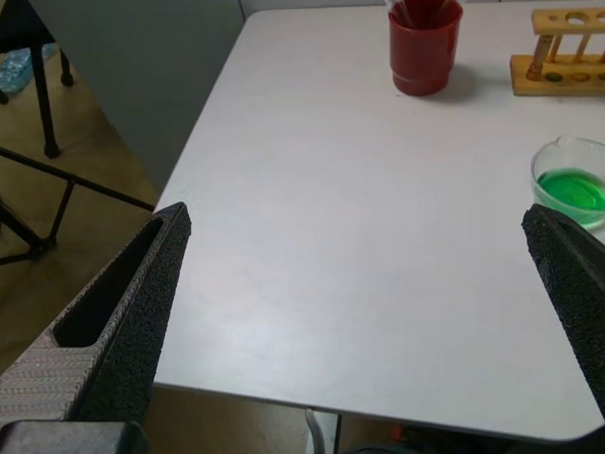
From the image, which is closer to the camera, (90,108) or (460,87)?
(460,87)

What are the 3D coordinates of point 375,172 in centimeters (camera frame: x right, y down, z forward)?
(8.0, -6.0, 46.8)

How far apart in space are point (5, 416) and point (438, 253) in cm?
37.4

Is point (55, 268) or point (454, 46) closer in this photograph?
point (454, 46)

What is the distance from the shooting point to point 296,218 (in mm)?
450

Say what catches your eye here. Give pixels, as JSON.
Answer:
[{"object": "beaker", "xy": [584, 182]}]

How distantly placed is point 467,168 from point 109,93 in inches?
32.99

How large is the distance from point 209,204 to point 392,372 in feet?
0.86

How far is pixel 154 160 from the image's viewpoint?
1169mm

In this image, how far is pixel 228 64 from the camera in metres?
0.63

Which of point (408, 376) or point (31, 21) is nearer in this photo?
point (408, 376)

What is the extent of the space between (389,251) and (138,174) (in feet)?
4.97

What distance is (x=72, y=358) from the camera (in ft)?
0.25

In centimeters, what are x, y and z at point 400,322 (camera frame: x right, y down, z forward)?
(8.5, 8.2, 36.8)

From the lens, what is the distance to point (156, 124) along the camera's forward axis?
3.410 feet

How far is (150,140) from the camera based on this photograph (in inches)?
43.36

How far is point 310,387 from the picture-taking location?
13.82 inches

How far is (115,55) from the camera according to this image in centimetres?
87.8
